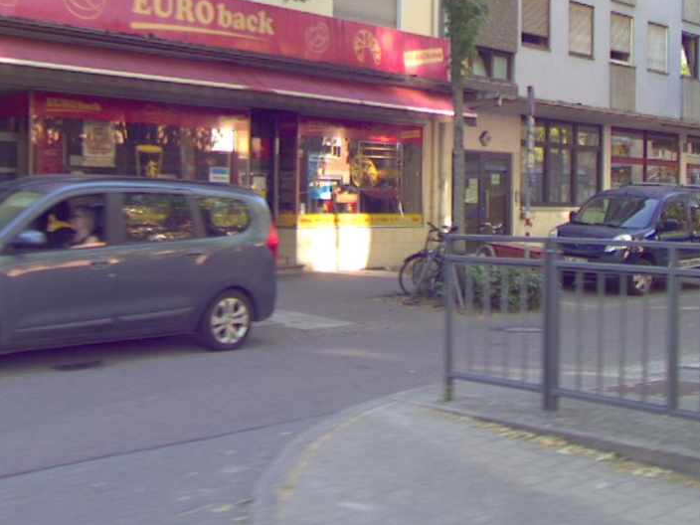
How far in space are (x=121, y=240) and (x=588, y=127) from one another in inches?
737

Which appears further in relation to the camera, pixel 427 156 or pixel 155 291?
pixel 427 156

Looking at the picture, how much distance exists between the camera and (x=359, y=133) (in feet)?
62.4

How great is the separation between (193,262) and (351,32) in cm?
924

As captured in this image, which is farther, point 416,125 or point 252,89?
point 416,125

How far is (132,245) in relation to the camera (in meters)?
8.92

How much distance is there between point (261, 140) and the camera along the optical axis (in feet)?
59.1

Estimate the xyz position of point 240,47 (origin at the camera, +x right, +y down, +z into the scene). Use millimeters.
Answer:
(-1746, -3278, 15390)

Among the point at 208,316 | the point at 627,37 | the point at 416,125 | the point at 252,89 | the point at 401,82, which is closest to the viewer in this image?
the point at 208,316

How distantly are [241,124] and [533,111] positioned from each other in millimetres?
9047

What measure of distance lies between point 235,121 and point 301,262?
282 cm

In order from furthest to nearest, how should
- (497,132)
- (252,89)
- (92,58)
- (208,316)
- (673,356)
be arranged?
1. (497,132)
2. (252,89)
3. (92,58)
4. (208,316)
5. (673,356)

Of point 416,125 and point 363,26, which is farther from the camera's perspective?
point 416,125

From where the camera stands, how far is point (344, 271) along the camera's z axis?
1744 cm

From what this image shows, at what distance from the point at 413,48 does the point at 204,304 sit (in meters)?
10.6

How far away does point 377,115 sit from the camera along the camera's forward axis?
63.0 ft

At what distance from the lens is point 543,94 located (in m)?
20.6

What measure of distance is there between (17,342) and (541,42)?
17683 millimetres

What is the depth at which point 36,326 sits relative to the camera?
8.24m

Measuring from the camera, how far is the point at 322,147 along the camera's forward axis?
22.4 metres

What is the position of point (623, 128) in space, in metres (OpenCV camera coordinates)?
(7.80, -3.70, 28.80)

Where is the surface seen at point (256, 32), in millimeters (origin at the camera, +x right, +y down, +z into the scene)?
(-1543, -3620, 15921)

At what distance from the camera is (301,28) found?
16.7m
